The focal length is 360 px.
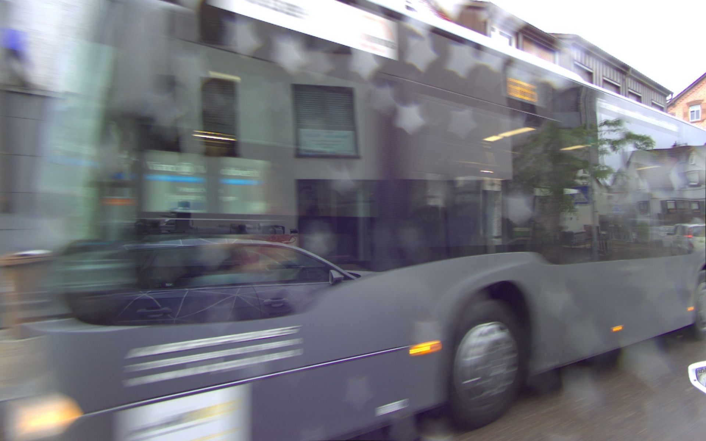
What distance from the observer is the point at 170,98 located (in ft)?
5.02

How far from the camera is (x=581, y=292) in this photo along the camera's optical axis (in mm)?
3298

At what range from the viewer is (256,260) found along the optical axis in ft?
7.17

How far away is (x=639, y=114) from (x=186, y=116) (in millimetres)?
4577

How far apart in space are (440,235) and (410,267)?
31.2 inches

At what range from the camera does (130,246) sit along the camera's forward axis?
59.0 inches

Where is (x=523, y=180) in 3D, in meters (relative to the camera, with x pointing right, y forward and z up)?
(2.86, 6.18, 0.69)

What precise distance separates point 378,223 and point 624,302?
3203mm

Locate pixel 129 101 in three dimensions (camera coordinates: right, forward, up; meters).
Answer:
(-0.82, 1.32, 0.43)

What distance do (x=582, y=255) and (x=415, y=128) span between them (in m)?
2.31

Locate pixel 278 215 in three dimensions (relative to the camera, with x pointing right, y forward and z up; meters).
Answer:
(-0.45, 2.10, 0.04)

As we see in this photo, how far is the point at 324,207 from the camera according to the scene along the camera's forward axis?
2.50 meters

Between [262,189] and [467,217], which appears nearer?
[262,189]

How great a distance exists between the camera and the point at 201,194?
5.34 feet

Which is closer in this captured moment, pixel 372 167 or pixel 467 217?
pixel 372 167

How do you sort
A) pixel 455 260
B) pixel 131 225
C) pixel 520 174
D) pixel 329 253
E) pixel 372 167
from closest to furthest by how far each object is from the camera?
pixel 131 225
pixel 372 167
pixel 329 253
pixel 455 260
pixel 520 174

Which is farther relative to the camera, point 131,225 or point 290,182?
point 290,182

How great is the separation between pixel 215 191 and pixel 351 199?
87cm

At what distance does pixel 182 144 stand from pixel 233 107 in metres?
0.35

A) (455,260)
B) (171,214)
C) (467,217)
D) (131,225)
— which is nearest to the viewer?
(131,225)

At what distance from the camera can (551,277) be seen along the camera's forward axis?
3.11 meters

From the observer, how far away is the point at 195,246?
1.82 metres

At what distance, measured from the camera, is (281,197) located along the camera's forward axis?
2102 millimetres
